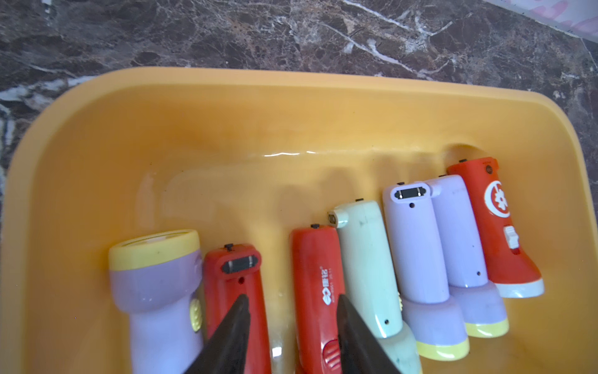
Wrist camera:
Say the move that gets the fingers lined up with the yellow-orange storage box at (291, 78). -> Left by 0.0 inches, up by 3.4 inches
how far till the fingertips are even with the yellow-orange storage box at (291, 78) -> 2.2 inches
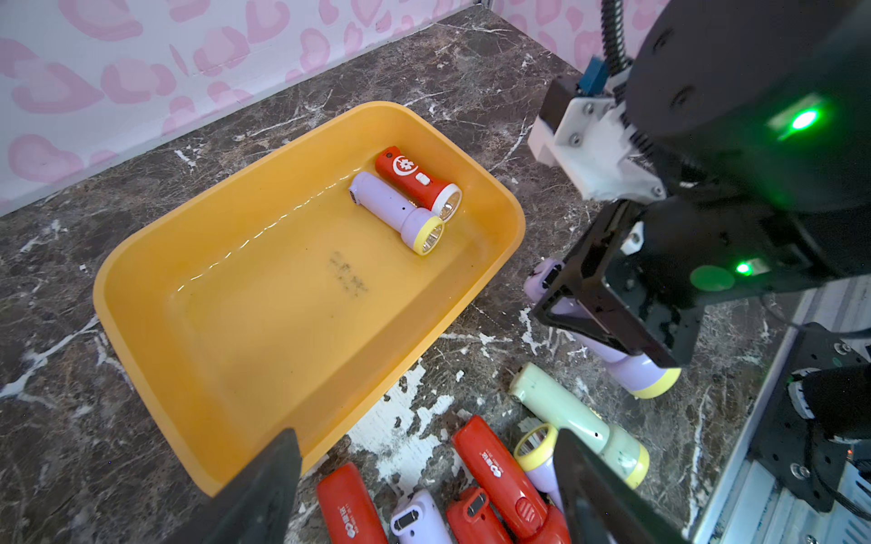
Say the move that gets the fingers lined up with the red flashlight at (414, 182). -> Left by 0.6 inches, up by 0.4 inches
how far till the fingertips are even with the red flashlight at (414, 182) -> 12.2 inches
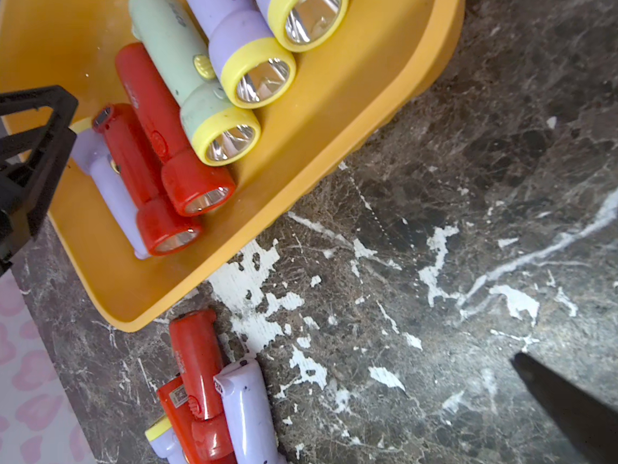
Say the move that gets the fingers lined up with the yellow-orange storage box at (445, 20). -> Right by 1.2 inches, up by 3.6 inches
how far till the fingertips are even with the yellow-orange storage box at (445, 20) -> 2.5 inches
